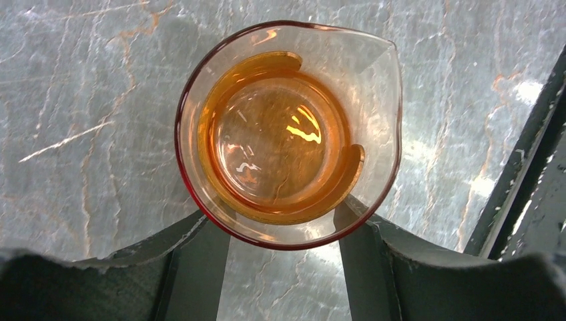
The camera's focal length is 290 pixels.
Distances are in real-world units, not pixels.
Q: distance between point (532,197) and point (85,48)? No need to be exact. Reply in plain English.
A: The distance from point (532,197) to point (85,48) is 37 cm.
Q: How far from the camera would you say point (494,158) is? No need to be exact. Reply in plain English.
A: The camera sees point (494,158) at a depth of 24 cm.
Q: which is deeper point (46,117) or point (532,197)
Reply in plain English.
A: Between point (532,197) and point (46,117), the one that lies farther from the camera is point (532,197).
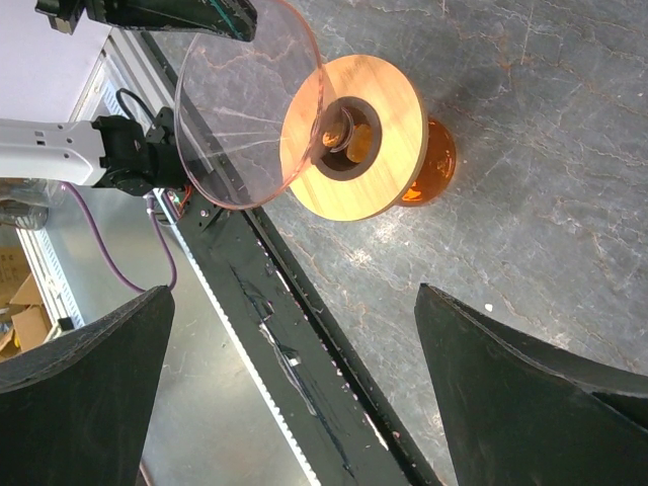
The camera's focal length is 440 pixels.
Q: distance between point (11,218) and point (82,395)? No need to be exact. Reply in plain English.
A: The distance from point (11,218) to point (82,395) is 94 cm.
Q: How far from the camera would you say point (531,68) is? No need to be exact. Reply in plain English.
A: The camera sees point (531,68) at a depth of 38 cm.
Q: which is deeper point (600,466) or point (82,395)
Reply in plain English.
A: Between point (82,395) and point (600,466), the one that lies farther from the camera is point (82,395).
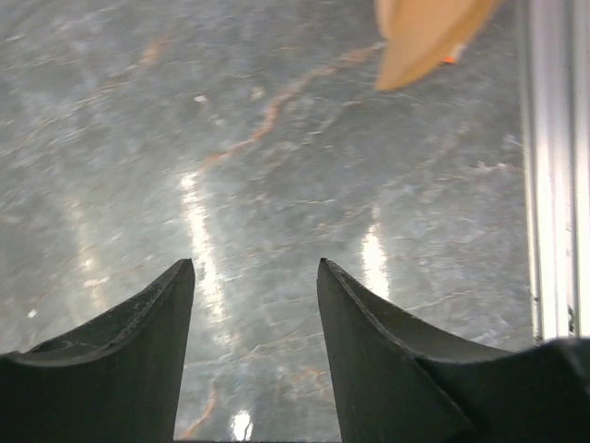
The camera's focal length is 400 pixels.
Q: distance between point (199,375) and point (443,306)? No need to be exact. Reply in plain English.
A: The distance from point (199,375) to point (443,306) is 23 cm.
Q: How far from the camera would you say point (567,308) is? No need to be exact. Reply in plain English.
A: The camera sees point (567,308) at a depth of 32 cm.
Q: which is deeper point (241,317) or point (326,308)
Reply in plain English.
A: Between point (326,308) and point (241,317), the one that lies farther from the camera is point (241,317).
